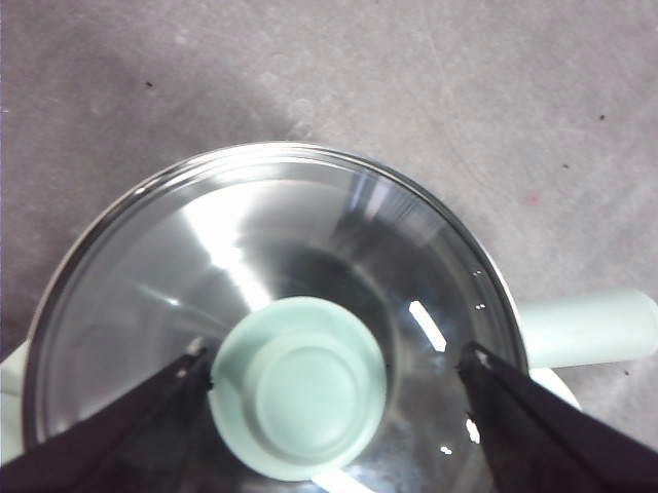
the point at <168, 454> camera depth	9.8 cm
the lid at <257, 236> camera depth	15.6 cm
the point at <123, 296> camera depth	14.4 cm
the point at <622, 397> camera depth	31.8 cm
